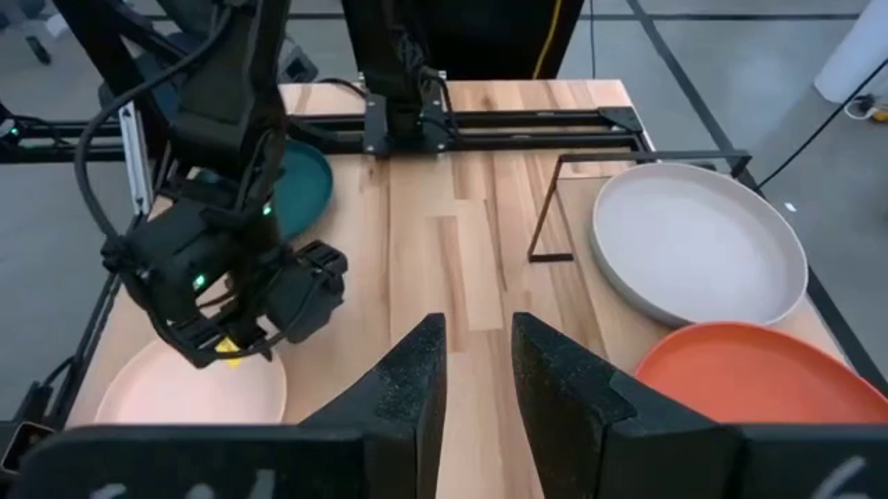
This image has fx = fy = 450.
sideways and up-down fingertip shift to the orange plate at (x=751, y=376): Right by 22 cm / down by 15 cm.
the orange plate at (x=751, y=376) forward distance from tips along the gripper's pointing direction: 18 cm.
